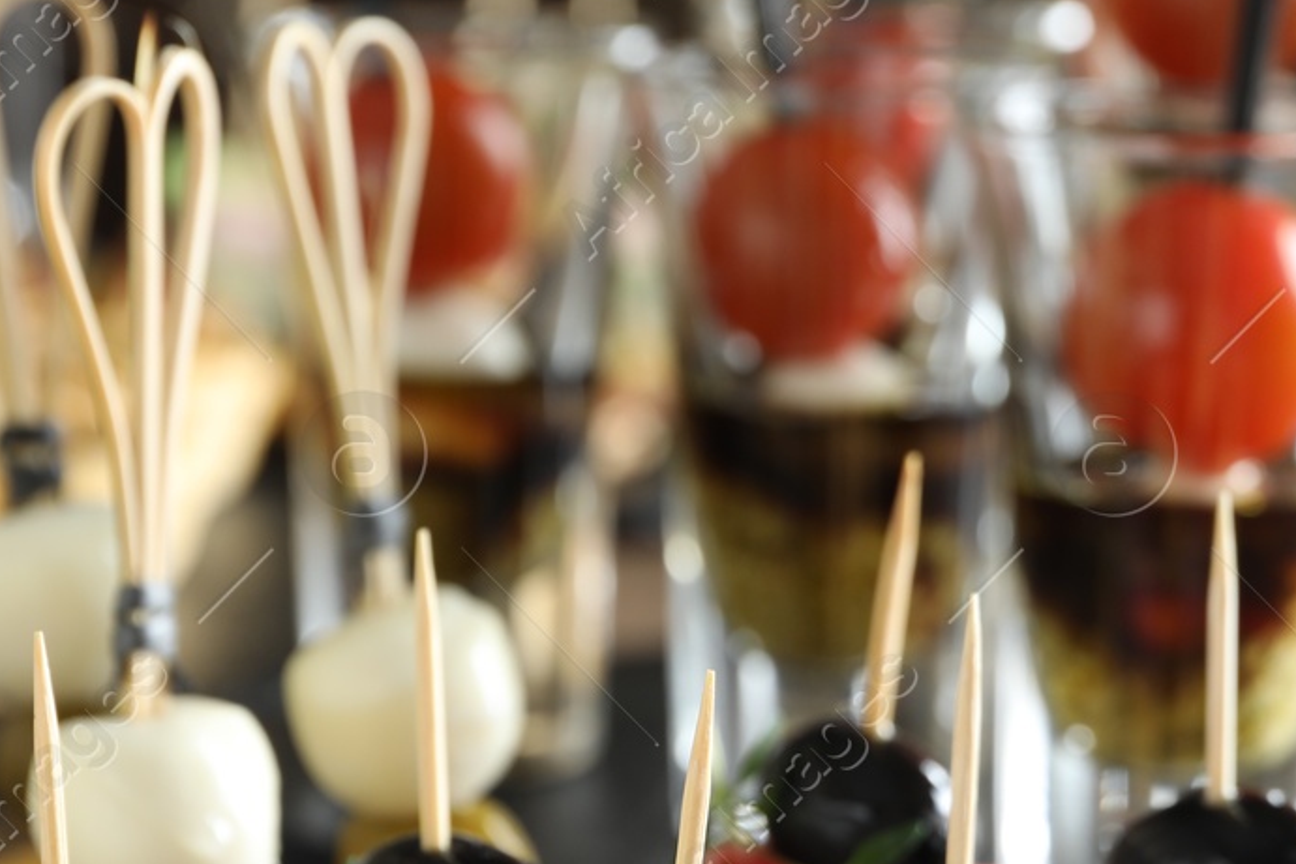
Input: How far off is the looped bamboo skewer at x=152, y=315 from whoever took this picture? Answer in a sentence.
Output: The depth of the looped bamboo skewer at x=152, y=315 is 16.6 in.
